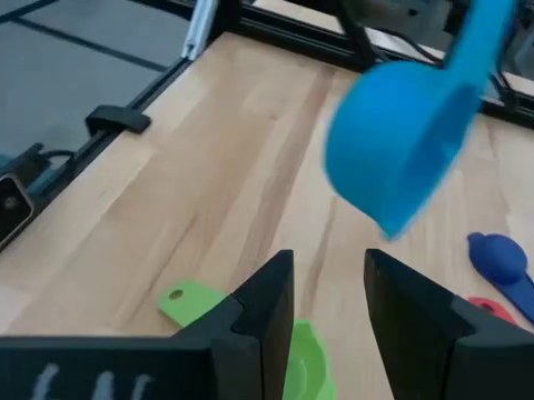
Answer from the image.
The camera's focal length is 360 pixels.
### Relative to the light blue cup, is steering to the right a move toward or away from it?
Toward.

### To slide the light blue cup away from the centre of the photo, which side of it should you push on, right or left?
Left.

